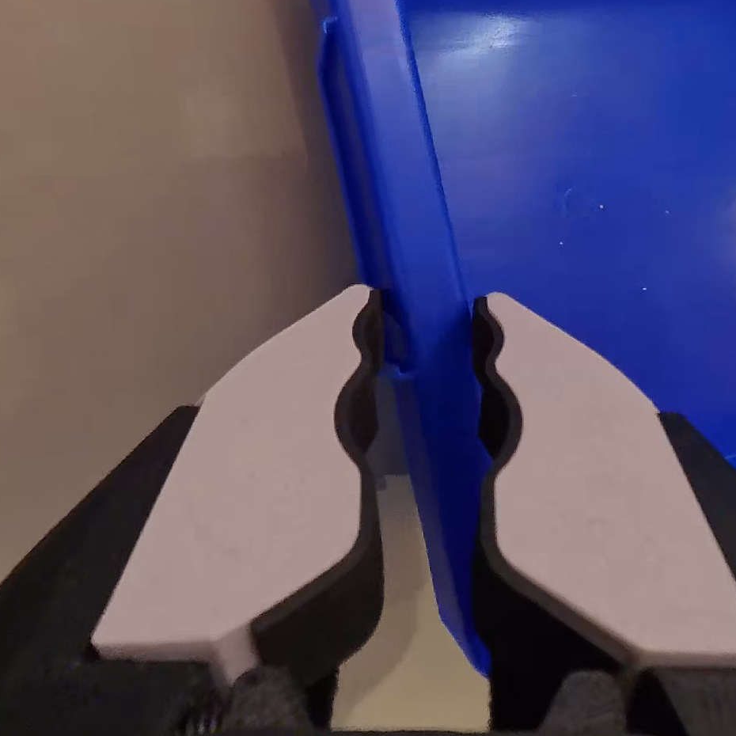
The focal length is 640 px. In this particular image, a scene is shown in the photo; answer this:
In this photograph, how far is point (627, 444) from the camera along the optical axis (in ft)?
0.283

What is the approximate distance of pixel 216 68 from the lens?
0.176 meters

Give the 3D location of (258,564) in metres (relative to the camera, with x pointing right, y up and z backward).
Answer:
(-0.012, -0.022, -0.074)

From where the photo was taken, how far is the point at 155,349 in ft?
0.571

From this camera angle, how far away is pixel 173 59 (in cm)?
17.4

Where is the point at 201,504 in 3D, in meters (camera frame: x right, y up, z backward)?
(-0.020, -0.017, -0.082)

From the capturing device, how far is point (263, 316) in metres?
0.179

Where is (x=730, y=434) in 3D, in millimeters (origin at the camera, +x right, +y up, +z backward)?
(119, -22, -200)

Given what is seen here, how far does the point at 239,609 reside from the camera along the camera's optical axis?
0.228 ft

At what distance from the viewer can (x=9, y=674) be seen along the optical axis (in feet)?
0.216

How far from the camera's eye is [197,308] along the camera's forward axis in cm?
17.6

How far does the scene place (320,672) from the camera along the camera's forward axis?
0.253 ft
